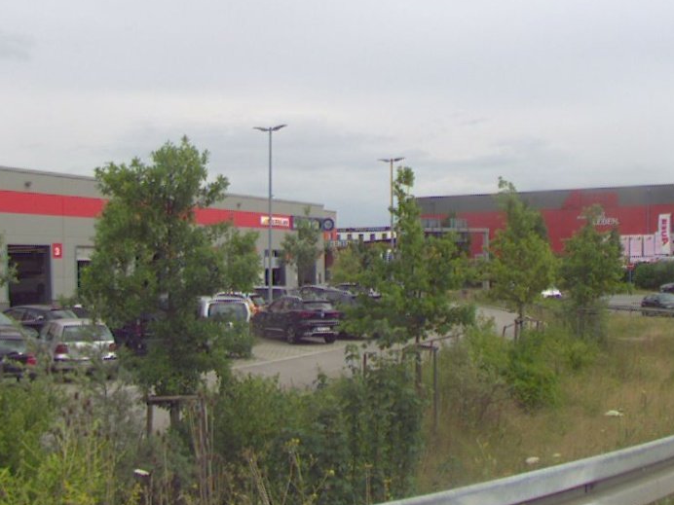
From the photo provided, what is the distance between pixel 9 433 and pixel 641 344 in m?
42.6

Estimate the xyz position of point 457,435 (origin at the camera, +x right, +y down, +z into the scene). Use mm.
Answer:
(2682, 4022, 22112)

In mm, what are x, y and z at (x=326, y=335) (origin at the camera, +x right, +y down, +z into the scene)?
(-418, 2898, 35145)

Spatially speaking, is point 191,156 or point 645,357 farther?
point 645,357

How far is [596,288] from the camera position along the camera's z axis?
134ft

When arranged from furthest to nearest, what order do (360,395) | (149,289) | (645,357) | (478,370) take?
(645,357)
(478,370)
(149,289)
(360,395)

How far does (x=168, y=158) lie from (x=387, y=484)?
799cm

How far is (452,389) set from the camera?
25.8 m

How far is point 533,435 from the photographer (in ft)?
81.8

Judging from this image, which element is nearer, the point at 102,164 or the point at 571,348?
the point at 102,164

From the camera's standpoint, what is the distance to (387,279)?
2212 cm

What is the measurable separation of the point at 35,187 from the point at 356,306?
2796cm

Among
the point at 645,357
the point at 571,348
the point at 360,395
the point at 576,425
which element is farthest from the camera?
the point at 645,357

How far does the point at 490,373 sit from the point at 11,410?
16.7 meters

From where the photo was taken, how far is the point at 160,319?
44.2 feet

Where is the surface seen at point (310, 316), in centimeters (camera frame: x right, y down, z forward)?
(-99, 216, 3381)

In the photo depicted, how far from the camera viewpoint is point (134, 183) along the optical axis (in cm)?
1288

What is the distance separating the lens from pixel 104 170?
42.7 feet

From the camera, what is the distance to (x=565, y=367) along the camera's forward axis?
107ft

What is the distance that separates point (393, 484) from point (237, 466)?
16.8 ft

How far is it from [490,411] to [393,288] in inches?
186

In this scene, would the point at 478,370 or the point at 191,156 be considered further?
the point at 478,370

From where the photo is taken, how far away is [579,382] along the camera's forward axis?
32.0 metres
